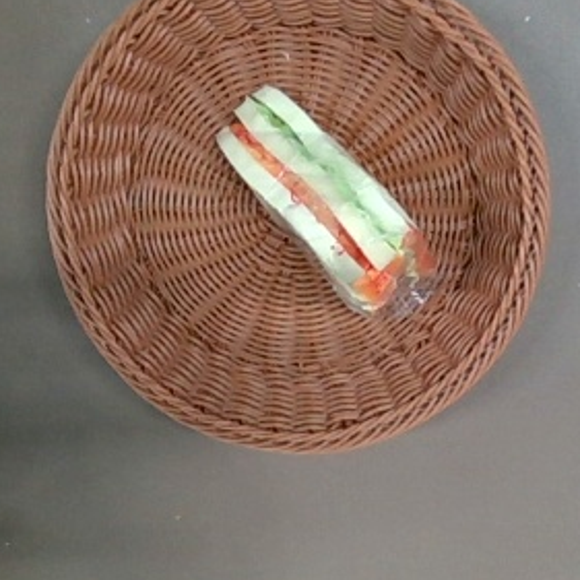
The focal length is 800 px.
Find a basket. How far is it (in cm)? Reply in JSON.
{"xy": [203, 304], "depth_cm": 52.8}
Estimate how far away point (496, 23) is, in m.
0.481
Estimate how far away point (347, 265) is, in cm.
40.5
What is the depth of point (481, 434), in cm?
56.1
